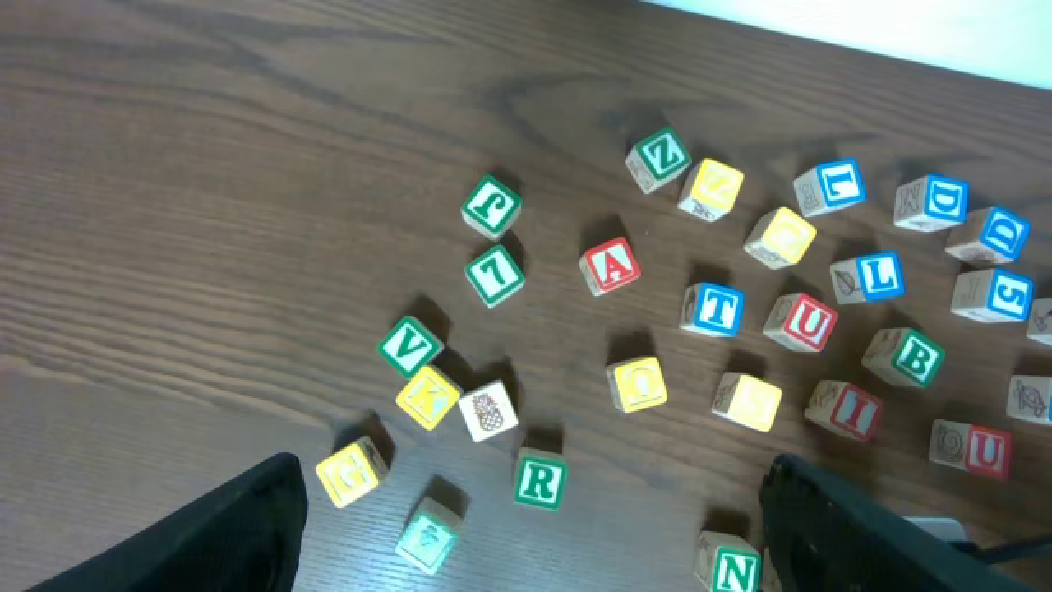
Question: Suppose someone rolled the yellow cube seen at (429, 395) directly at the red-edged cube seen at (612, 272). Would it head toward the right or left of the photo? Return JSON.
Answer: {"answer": "right"}

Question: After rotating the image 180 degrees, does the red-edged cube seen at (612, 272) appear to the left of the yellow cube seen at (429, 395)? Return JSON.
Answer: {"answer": "yes"}

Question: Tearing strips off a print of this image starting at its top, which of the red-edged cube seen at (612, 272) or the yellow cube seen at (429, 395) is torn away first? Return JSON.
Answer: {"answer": "the red-edged cube"}

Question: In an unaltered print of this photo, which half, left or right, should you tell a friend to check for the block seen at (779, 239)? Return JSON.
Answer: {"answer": "right"}

